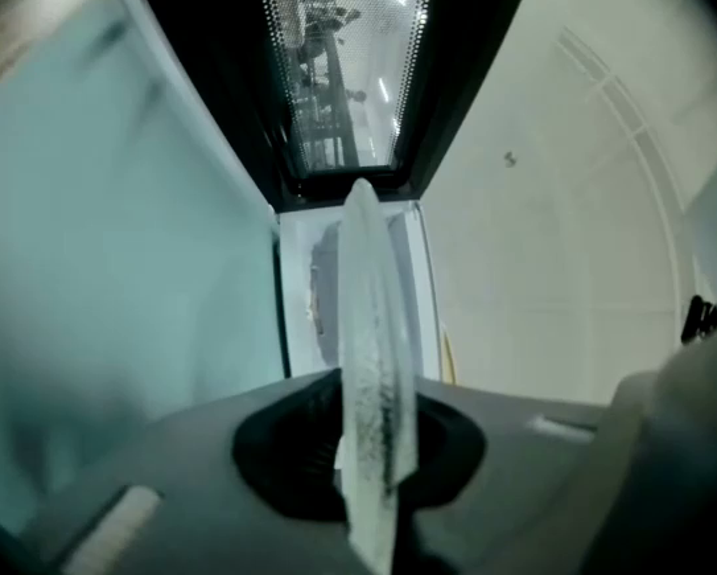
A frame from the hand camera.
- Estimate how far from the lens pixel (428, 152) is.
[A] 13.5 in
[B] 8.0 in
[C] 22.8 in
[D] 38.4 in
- B
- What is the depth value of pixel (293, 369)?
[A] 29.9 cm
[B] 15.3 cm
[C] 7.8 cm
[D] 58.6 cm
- A
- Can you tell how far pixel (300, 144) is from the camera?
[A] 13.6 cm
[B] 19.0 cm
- B
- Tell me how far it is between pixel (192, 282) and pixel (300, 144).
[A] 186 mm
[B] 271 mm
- A
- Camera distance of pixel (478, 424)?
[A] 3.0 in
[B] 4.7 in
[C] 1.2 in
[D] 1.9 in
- D
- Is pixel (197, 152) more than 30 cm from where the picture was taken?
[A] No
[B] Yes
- A
